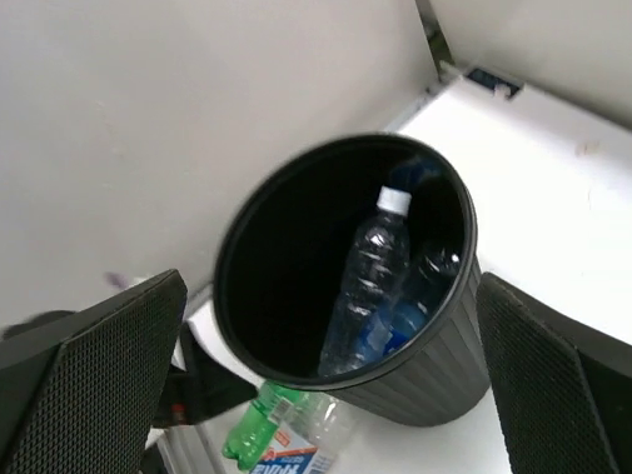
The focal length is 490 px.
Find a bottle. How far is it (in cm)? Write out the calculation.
Position in the image: (378, 257)
Endpoints: (343, 277), (388, 292)
Size in pixels = √((388 − 343)² + (292 − 277)²) = 47 px
Physical size ≈ 4.7 cm
Depth = focal length × physical size ÷ size in pixels = 490 × 4.7 ÷ 47 = 49.0 cm
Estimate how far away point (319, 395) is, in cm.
59.9
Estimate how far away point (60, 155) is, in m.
0.624
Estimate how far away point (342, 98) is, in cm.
83.0
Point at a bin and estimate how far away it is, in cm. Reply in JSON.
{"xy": [287, 244], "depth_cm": 51.1}
